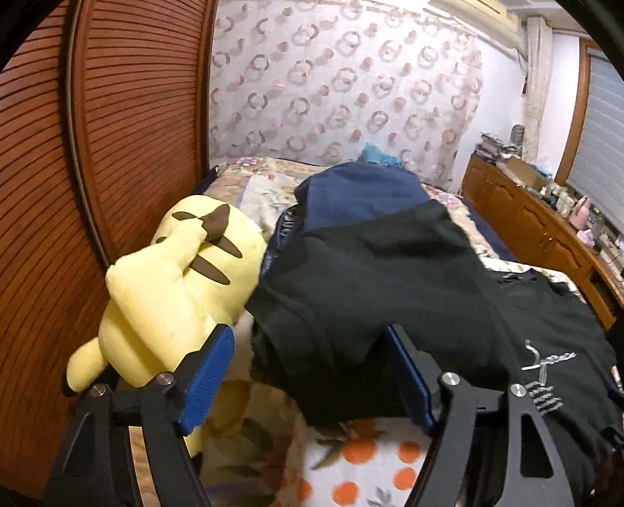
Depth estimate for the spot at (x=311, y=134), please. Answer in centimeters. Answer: approx. 186.5 cm
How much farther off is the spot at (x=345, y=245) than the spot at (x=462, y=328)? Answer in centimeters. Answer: approx. 5.1 cm
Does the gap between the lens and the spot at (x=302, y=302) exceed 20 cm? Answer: no
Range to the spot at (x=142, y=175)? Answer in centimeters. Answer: approx. 58.9 cm
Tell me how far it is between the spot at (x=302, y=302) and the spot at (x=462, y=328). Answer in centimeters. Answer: approx. 9.5 cm
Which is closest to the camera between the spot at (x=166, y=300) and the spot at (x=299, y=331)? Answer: the spot at (x=299, y=331)
